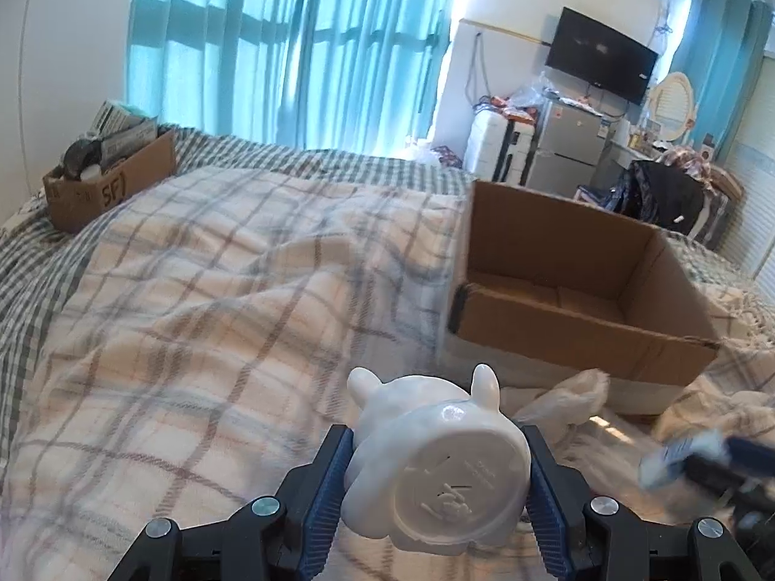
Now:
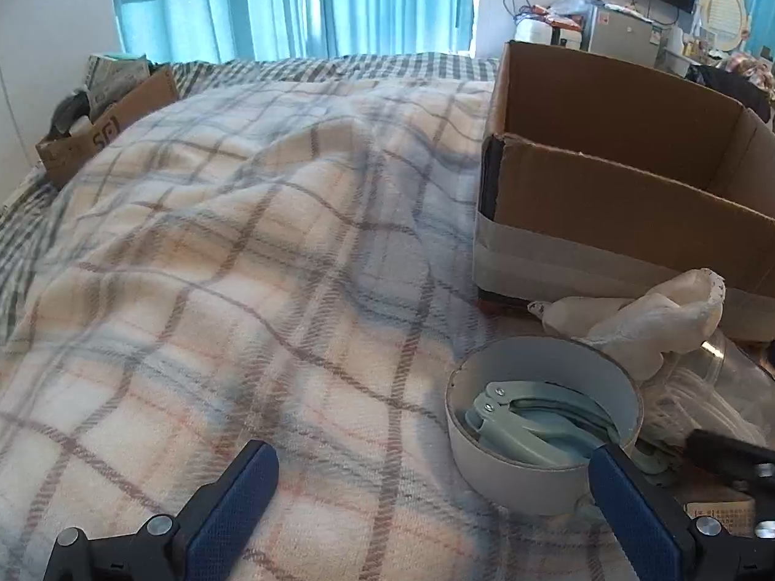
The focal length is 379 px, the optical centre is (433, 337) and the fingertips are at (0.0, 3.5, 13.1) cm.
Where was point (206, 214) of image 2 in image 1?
[249, 308]
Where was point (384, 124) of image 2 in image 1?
[368, 240]
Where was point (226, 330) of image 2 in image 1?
[280, 399]
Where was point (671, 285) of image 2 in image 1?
[572, 381]
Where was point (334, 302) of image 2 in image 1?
[344, 385]
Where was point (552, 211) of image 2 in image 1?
[494, 336]
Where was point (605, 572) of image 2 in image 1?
[530, 573]
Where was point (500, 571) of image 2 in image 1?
[460, 565]
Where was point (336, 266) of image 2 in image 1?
[343, 359]
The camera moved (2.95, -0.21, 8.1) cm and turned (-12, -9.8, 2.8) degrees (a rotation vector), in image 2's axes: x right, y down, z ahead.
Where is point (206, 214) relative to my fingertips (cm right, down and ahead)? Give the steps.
Same point in image 1: (249, 308)
Lens distortion: too large to triangulate
Depth by eye ≈ 16.2 cm
Right of the camera ≈ -11.6 cm
Down from the camera ≈ -6.3 cm
Offset = (right, down, depth) − fingertips = (-11.6, -6.3, 16.2) − (0.0, 3.5, 13.1) = (-11.6, -9.8, 3.1) cm
Between the fingers? no
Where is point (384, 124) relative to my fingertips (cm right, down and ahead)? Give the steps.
Same point in image 1: (368, 240)
Lens distortion: too large to triangulate
Depth by eye ≈ 26.4 cm
Right of the camera ≈ -3.8 cm
Down from the camera ≈ -16.8 cm
Offset = (right, down, depth) − fingertips = (-3.8, -16.8, 26.4) − (0.0, 3.5, 13.1) = (-3.8, -20.3, 13.3) cm
Between the fingers? no
